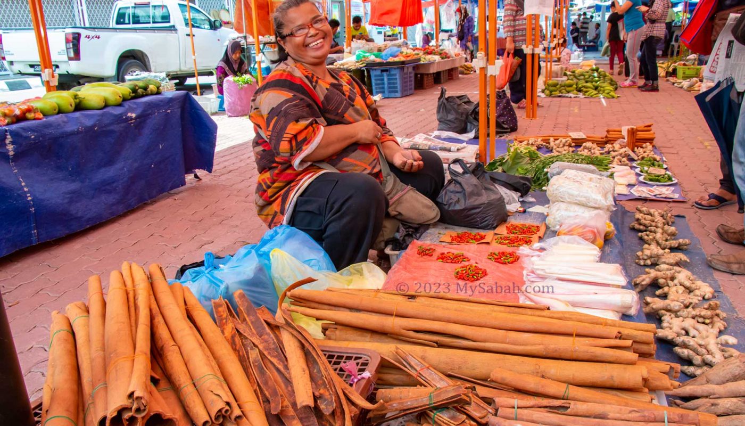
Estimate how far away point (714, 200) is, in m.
4.258
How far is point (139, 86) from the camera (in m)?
5.195
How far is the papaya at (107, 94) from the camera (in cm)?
472.3
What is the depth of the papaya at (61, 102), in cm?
435.2
